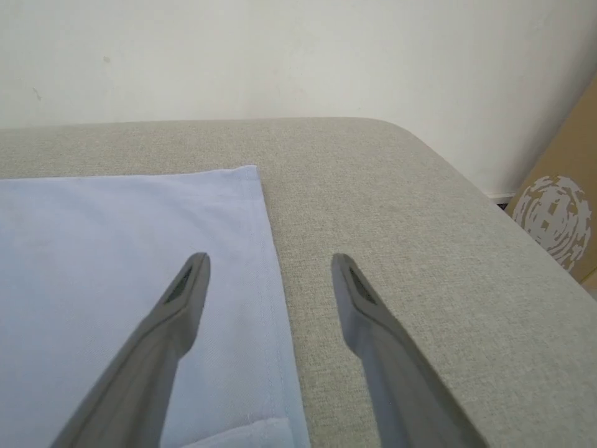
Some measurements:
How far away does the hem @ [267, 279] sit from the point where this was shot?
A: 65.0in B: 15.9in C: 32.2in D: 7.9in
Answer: D
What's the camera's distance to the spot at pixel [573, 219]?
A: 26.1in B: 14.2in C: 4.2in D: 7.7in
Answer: A
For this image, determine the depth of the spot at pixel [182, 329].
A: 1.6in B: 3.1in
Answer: B
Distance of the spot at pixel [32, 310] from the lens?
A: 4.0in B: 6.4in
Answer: B
